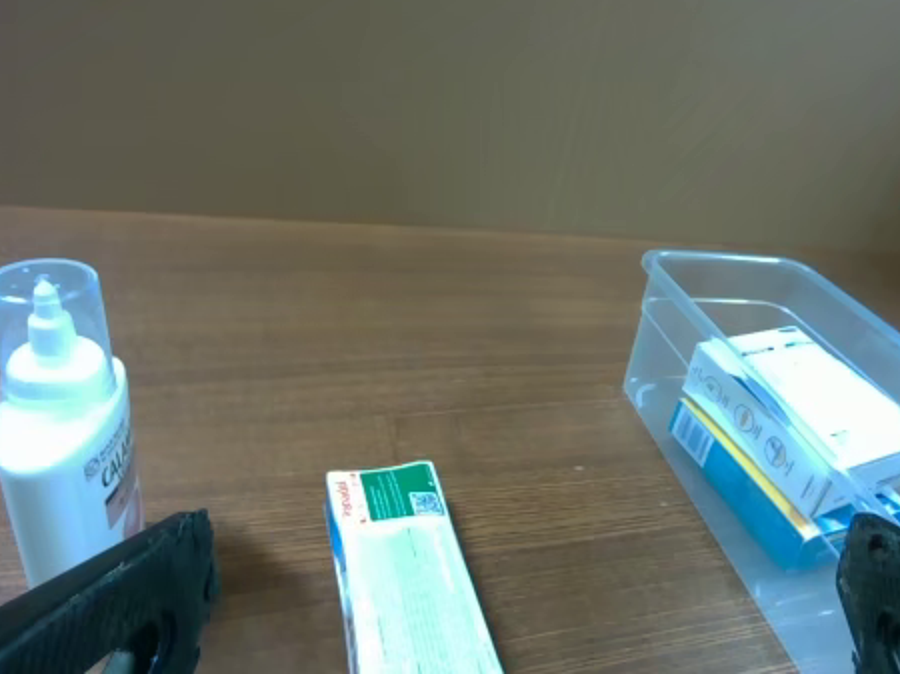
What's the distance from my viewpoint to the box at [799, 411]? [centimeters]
Roughly 33.1 cm.
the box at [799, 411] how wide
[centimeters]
That'd be about 11.7 cm.
